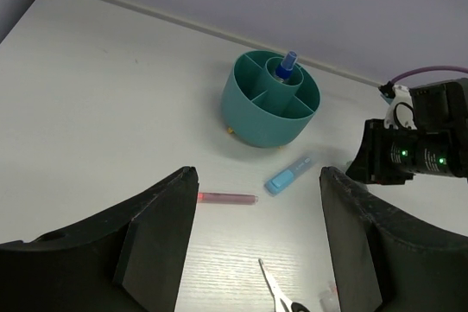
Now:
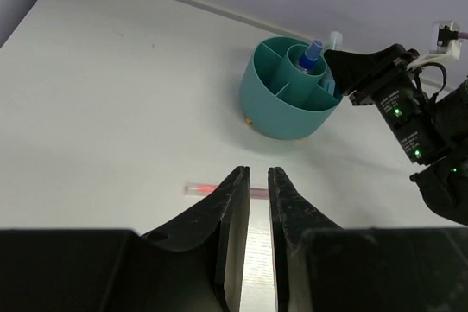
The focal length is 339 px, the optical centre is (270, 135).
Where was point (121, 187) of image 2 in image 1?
[107, 197]
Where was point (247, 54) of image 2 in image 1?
[228, 68]
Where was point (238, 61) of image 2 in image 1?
[219, 75]
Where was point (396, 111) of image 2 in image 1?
moved
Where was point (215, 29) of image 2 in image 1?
[196, 45]
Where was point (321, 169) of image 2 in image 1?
[302, 175]
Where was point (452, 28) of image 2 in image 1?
moved
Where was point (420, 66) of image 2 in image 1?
moved
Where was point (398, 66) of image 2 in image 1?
moved
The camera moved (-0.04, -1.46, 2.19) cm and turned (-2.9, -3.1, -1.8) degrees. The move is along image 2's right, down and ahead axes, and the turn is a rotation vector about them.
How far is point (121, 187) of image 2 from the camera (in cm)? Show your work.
Match in image 1: (107, 197)
Lens distortion: small
With the camera's turn undone = (107, 197) rotated by (2.9, 3.1, 1.8) degrees = (129, 173)
Shift in y = 173 − 187 = -14 px
Pixels from centre = 173 − 135 = 38 px
Depth = (focal length × move down − pixels from centre × move ahead) / shift = (339 × (-1.46) − 38 × 2.19) / (-14) = (-494.94 − 83.22) / (-14) = -578.16 / (-14) = 41.3 cm
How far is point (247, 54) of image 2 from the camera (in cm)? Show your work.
Match in image 1: (228, 68)
Lens distortion: small
With the camera's turn undone = (228, 68) rotated by (2.9, 3.1, 1.8) degrees = (249, 49)
Shift in y = 49 − 54 = -5 px, too small to triangulate
Depth by eye ≈ 62.0 cm
